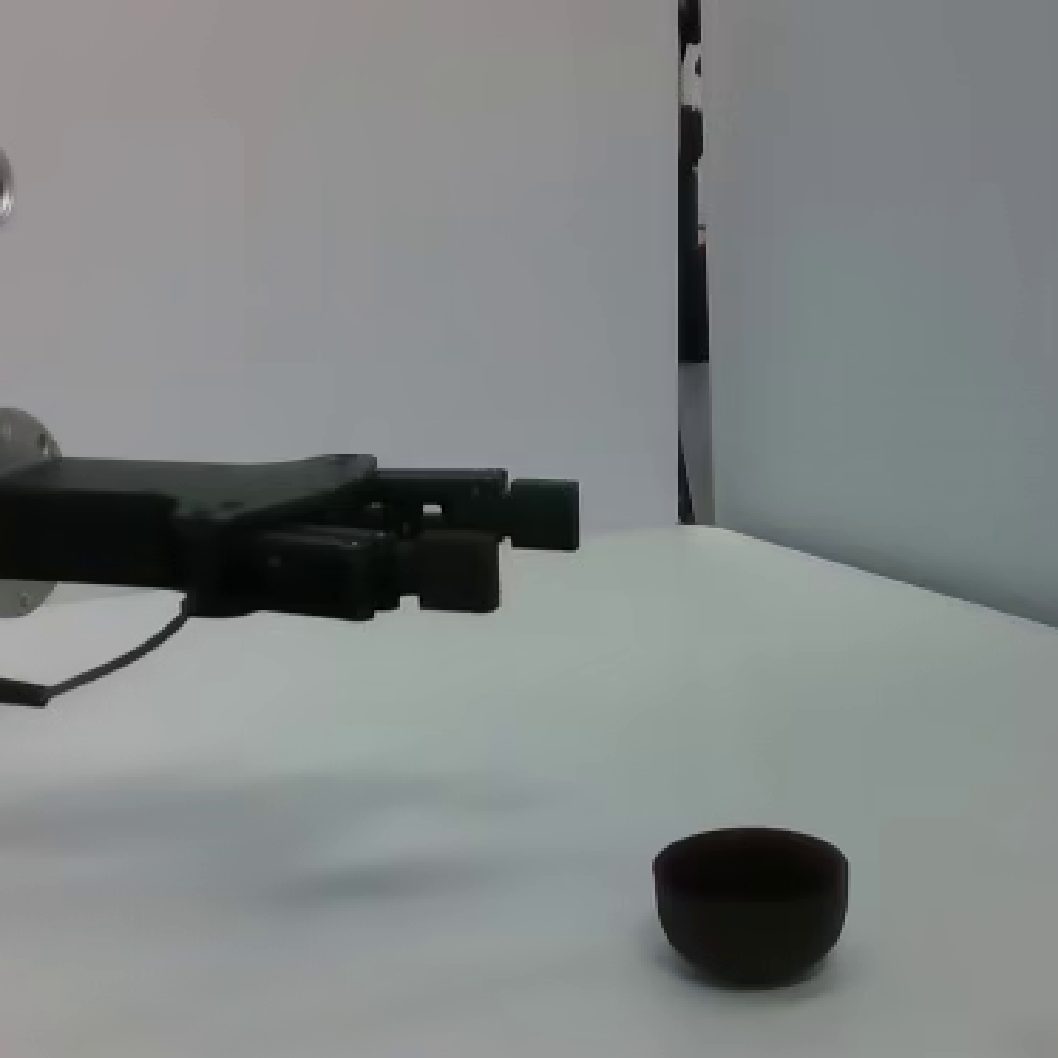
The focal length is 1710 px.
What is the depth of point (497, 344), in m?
0.94
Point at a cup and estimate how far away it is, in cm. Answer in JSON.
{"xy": [753, 900], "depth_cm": 43.2}
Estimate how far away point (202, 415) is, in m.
0.87
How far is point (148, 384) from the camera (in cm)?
85.1
